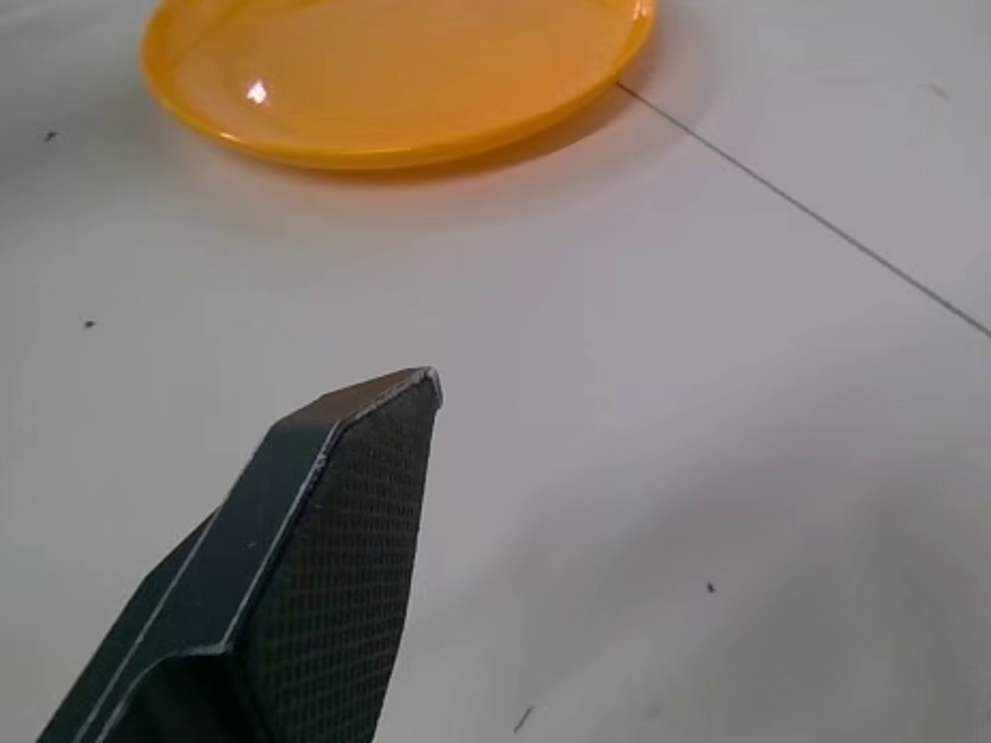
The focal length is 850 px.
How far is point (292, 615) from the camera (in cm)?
6.4
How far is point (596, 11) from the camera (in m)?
0.35
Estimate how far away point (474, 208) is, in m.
0.28
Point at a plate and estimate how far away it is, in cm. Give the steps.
Position in the image: (257, 50)
Opposite edges: (141, 60), (653, 9)
Size in pixels = √((653 - 141)² + (60 - 9)²) = 515 px
Physical size ≈ 19.5 cm
Depth = focal length × physical size / size in pixels = 850 × 19.5 / 515 = 32.2 cm
